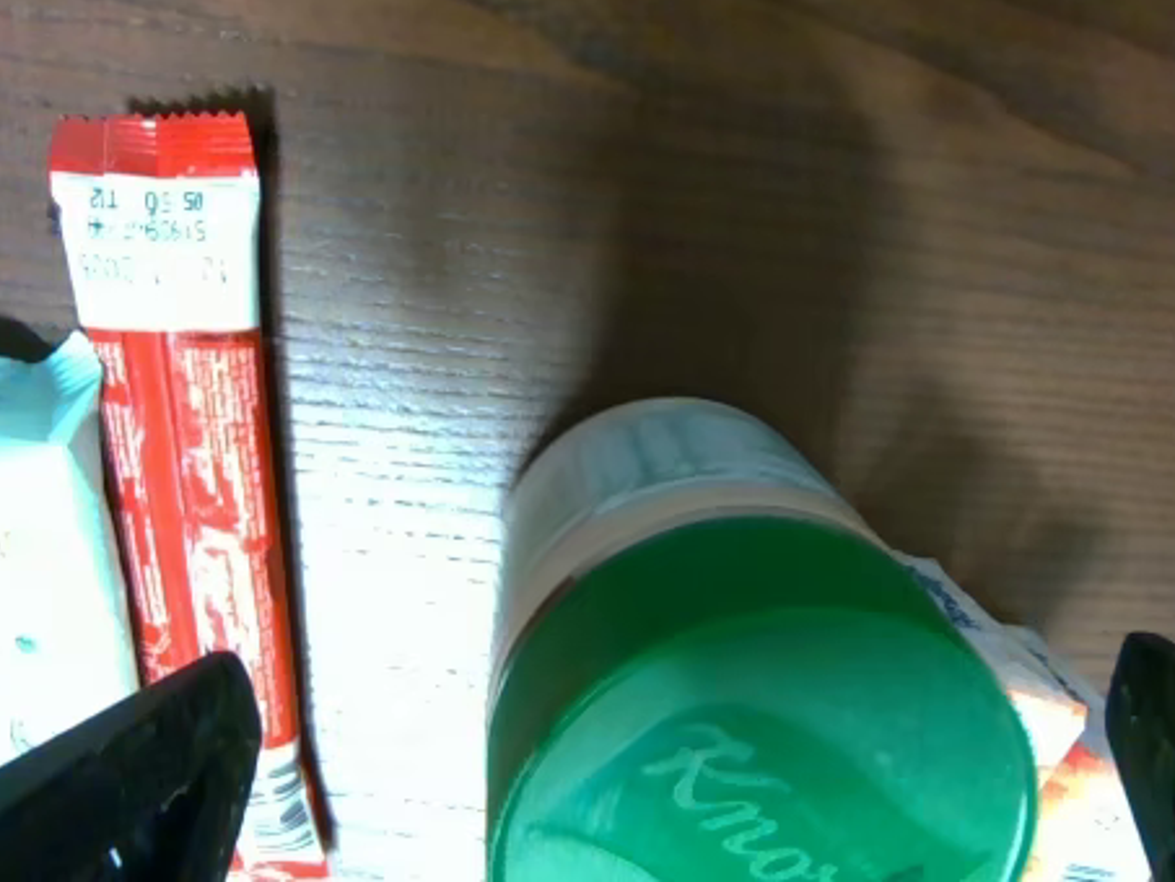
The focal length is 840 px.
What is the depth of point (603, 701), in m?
0.084
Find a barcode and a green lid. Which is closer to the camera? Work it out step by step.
Barcode: at (278, 831), depth ≈ 17.1 cm
Green lid: at (758, 727), depth ≈ 8.6 cm
Compare the depths: 8.6 < 17.1
Answer: green lid
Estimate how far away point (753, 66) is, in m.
0.152
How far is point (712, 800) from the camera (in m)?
0.088
